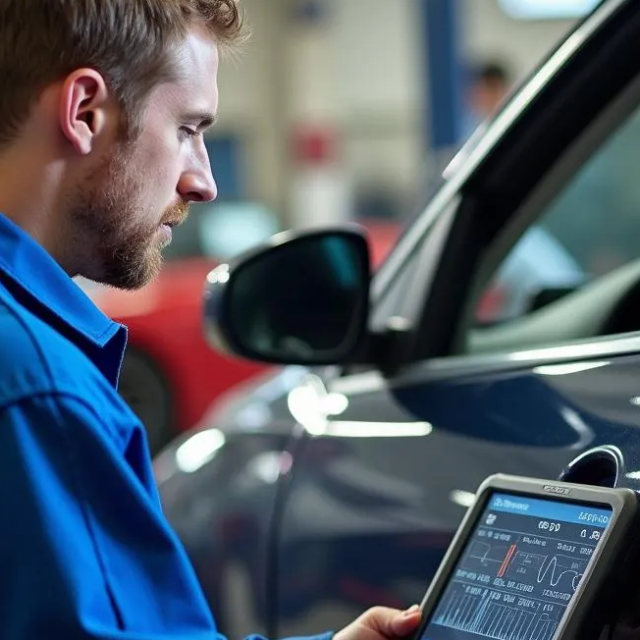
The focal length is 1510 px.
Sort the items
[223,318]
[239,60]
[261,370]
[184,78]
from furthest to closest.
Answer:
[261,370]
[223,318]
[239,60]
[184,78]

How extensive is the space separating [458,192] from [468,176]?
0.04 metres

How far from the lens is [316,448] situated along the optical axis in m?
2.24

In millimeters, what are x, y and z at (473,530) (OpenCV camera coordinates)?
(163, 224, 1603)

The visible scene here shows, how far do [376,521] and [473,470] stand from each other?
0.74ft

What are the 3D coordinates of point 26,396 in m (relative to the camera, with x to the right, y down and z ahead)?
(-0.23, 0.06, 1.18)

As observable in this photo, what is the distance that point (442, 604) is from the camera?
5.17 ft

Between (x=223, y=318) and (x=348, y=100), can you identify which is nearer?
(x=223, y=318)

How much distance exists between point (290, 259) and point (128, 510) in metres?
1.11

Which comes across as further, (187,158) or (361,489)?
(361,489)

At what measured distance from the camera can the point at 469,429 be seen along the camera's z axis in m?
1.84

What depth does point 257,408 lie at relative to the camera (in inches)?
102

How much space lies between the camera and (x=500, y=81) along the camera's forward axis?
7761 mm

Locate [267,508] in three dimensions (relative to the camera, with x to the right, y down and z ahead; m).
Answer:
(-0.08, 0.29, 2.31)

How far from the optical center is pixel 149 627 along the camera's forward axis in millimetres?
1199

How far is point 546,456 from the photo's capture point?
1.63 m

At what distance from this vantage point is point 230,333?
2.27 meters

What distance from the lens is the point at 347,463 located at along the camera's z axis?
83.1 inches

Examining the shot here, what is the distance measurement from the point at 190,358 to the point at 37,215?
25.1ft

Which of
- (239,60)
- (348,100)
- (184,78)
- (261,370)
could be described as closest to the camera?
(184,78)

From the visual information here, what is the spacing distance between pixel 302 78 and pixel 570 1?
3.70 metres

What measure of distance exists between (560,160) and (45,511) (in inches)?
43.8
